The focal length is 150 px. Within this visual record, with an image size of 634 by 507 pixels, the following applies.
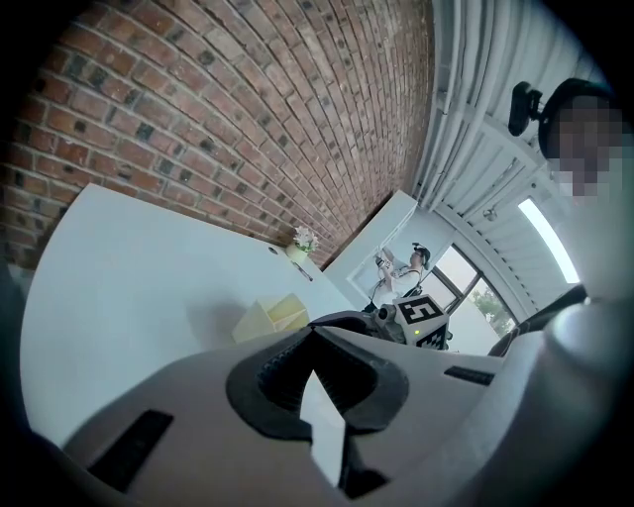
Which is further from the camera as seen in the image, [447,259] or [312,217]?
[447,259]

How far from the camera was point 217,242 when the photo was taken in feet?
1.421

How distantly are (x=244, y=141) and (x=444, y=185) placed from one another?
2.231 m

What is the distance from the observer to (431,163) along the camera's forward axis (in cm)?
137.5

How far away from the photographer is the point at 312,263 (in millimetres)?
1085

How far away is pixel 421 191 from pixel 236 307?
270.1 cm

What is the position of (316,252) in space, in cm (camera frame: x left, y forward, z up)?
(-1.4, 133.7, 1.4)

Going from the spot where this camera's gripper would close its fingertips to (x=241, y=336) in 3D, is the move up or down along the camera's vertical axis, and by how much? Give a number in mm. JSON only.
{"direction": "down", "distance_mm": 91}

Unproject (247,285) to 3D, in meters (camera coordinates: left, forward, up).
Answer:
(0.187, 0.387, -0.089)

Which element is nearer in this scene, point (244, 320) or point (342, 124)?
point (244, 320)

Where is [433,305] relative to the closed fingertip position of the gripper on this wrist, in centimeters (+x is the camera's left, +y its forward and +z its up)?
(-16.2, 6.6, -2.1)

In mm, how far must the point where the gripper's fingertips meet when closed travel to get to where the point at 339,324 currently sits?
133

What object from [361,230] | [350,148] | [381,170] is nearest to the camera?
[350,148]

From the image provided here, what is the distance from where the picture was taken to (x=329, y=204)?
0.950 metres

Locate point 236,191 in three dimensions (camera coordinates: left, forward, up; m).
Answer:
(0.287, 0.488, 0.227)

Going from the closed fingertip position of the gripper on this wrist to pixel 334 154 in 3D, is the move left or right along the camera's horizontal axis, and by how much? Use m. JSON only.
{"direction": "right", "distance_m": 0.089}

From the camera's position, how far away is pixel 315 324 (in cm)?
21.4

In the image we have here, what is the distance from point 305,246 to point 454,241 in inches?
113.90

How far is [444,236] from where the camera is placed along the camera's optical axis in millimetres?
2198

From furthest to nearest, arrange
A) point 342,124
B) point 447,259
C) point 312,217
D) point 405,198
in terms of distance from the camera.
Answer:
point 447,259
point 405,198
point 312,217
point 342,124

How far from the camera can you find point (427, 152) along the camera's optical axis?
1.318 metres

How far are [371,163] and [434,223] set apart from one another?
2.250 m

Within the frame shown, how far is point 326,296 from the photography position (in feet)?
2.504

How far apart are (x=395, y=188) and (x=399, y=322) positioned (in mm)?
1846

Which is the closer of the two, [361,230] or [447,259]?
[361,230]

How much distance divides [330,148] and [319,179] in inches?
6.59

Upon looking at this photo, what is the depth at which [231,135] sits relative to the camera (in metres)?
0.340
